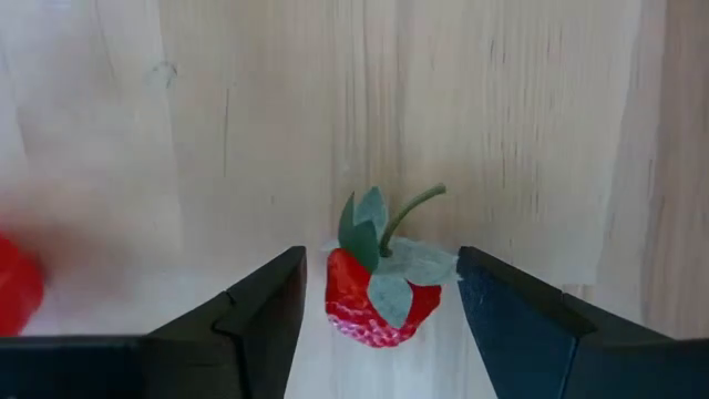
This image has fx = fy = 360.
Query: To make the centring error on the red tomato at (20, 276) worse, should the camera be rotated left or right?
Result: right
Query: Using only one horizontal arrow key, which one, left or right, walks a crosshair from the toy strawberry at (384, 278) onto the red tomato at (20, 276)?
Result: left
